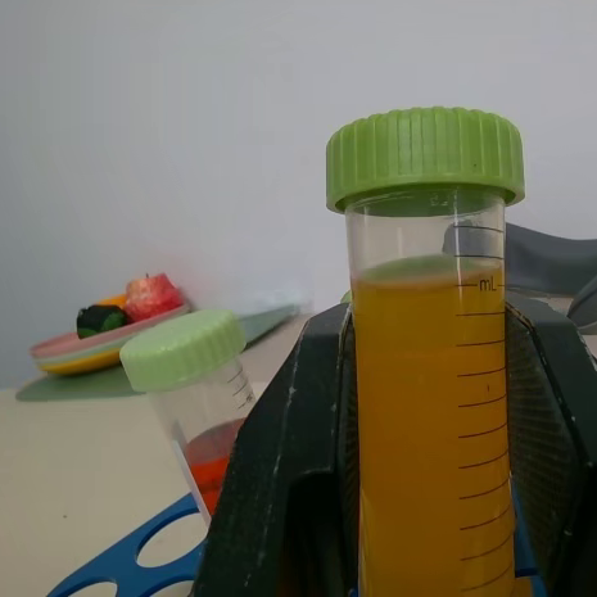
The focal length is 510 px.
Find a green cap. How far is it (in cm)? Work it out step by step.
Position in the image: (184, 349)
Endpoints: (126, 373), (240, 327)
Span in pixels = √((240 - 126)² + (373 - 327)²) = 123 px
Physical span ≈ 3.3 cm
Depth = focal length · physical span / span in pixels = 510 · 3.3 / 123 = 13.7 cm
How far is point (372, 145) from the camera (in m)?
0.078
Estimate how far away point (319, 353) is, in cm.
7.7
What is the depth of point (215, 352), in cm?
14.5
